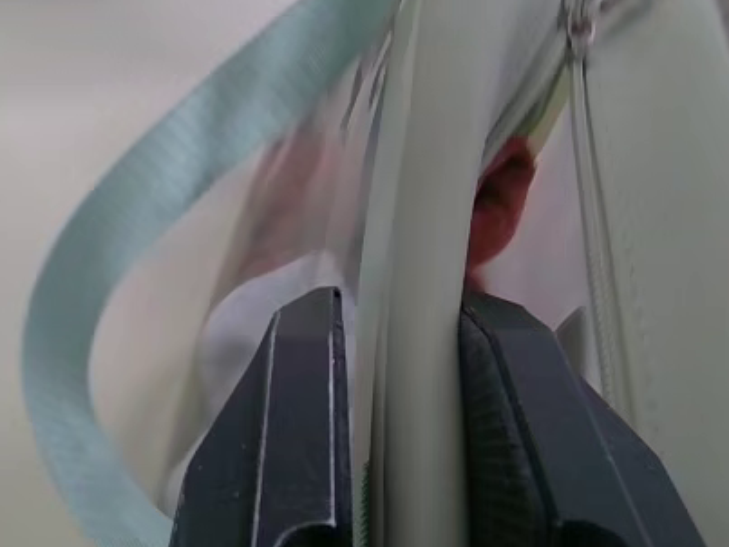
how far between point (550, 359) and point (527, 75)
I need it in inches. Leave out the unit. 2.4
how far between point (366, 359) and point (670, 20)
I need it in inches. Leave out the unit. 3.6
how far between point (388, 513) and point (545, 375)
I need it in inches. Leave out the unit. 0.8
Estimate how far from the lens point (670, 20) is. I need it in inches. Leave out the unit. 5.2
